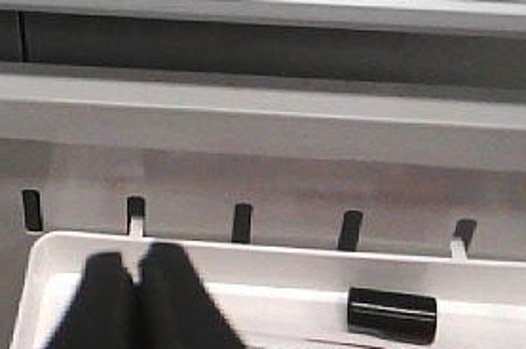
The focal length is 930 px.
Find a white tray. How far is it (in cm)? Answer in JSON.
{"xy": [285, 257], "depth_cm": 35.8}
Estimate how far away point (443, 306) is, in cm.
35.2
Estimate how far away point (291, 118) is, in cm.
30.7
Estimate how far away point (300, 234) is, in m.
0.36
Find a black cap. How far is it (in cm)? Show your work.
Pixel: (394, 312)
Edges: (348, 311), (435, 321)
Size in pixels = √((435 - 348)² + (321 - 311)²) = 88 px
True size ≈ 3.1 cm
Depth = focal length × true size / size in pixels = 930 × 3.1 / 88 = 32.8 cm
